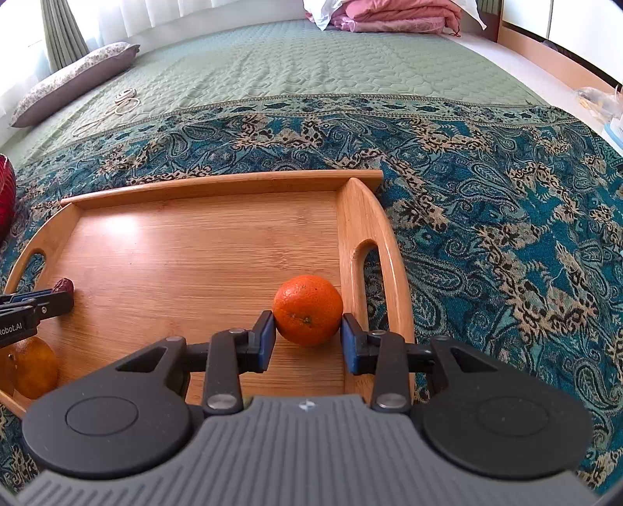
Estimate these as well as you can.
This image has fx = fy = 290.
| depth at the spot at pixel column 95, row 404 (cm) | 4.5 |
| farther item, the spot at pixel column 372, row 14 vs the spot at pixel column 447, row 196 | spot at pixel column 372, row 14 |
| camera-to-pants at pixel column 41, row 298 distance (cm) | Not found. |
